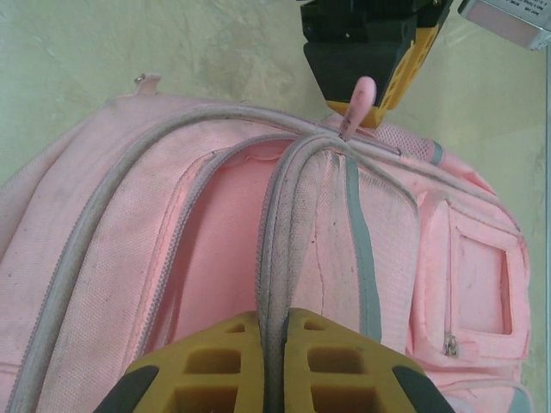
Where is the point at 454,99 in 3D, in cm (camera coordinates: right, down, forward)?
(22.6, -13.1, 42.1)

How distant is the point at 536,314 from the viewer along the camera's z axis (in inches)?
17.89

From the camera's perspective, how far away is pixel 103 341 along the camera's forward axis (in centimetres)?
10.6

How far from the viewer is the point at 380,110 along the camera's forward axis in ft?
0.702

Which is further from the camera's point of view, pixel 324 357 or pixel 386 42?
pixel 386 42

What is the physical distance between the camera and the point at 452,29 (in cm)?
43.7

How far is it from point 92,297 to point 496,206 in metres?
0.327

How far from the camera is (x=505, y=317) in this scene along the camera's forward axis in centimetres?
27.6

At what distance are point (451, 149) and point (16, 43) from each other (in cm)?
42.3

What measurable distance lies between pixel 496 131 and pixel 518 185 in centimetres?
8.4

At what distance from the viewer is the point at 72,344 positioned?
105mm

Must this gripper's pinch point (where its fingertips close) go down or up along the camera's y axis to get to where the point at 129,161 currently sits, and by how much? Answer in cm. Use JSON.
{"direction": "up", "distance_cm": 5.0}

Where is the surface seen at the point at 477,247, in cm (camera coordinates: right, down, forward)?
(16.3, 3.4, 26.8)

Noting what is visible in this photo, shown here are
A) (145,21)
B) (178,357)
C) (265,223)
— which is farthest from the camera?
(145,21)

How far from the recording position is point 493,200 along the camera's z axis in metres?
0.305

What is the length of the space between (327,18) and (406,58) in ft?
0.178

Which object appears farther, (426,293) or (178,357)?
(426,293)

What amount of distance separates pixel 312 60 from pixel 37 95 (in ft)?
0.563

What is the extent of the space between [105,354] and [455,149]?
42.3cm

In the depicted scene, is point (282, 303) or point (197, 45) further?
point (197, 45)

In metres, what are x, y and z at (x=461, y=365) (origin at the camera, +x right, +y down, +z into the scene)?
(0.129, 0.111, 0.231)

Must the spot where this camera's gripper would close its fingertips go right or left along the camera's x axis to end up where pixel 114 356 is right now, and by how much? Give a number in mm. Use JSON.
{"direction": "left", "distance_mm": 50}

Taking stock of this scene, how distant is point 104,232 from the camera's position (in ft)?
0.380

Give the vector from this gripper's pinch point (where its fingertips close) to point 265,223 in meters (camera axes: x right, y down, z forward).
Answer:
(-0.003, -0.029, 0.001)

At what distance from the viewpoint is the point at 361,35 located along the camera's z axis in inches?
7.14

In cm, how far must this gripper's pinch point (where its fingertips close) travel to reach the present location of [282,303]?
1.2

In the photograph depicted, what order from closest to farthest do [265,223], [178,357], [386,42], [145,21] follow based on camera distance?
[178,357], [265,223], [386,42], [145,21]
